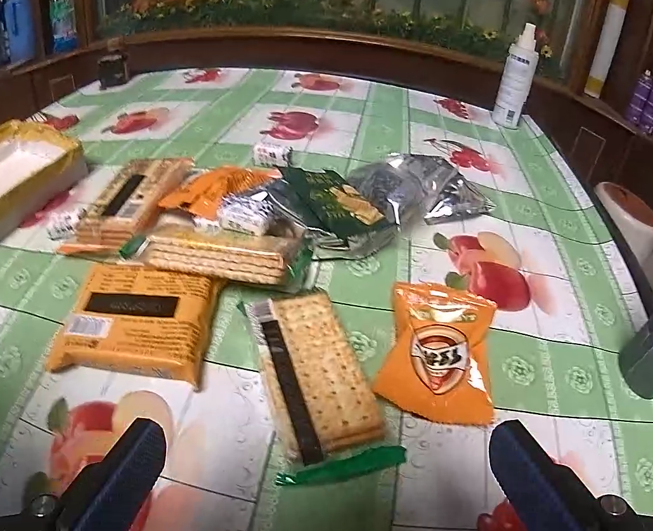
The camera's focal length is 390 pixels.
The image puts the spot at (293,522) at a depth of 5.5 inches.
Looking at the spot at (535,182) and the spot at (311,56), the camera sits closer to the spot at (535,182).
The distance from the camera to the spot at (156,39) is 43.6 inches.
Seen from the camera, the spot at (556,191) lies at a depth of 15.6 inches.
From where the picture was taken, the spot at (303,121) is about 17.6 inches away.
distance from the spot at (556,191) to the spot at (311,56) is roughly 39.8 inches
